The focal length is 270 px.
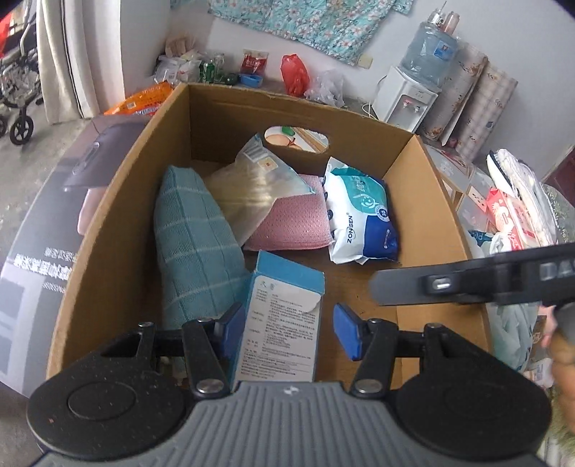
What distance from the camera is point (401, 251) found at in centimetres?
30.4

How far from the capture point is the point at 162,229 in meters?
0.223

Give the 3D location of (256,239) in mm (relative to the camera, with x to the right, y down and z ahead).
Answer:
(-37, -6, 274)

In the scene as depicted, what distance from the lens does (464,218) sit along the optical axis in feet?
1.450

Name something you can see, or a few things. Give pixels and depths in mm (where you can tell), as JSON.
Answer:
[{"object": "clear bag", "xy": [252, 187]}, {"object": "open cardboard box", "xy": [439, 188], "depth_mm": 253}, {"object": "red bag", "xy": [295, 75], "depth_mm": 1399}, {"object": "small blue-and-white carton", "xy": [284, 323]}, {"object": "rolled teal towel", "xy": [191, 244], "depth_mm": 223}, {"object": "water dispenser", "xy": [406, 104]}]

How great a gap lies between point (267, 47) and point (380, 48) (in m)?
0.692

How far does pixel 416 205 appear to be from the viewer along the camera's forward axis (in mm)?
289

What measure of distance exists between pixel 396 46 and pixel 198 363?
72.47 inches

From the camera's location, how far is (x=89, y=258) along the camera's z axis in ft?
0.416

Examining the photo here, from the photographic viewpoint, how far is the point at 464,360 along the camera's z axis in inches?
2.47

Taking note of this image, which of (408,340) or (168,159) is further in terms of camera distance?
(168,159)

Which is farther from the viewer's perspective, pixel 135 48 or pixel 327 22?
pixel 327 22

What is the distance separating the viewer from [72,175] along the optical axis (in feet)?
1.070

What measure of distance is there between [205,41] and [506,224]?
1.789m

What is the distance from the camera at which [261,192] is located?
28.1 cm

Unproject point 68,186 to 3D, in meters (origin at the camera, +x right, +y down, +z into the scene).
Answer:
(-0.359, -0.094, 0.315)

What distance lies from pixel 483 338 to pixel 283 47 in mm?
1743

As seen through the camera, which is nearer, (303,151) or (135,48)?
(303,151)
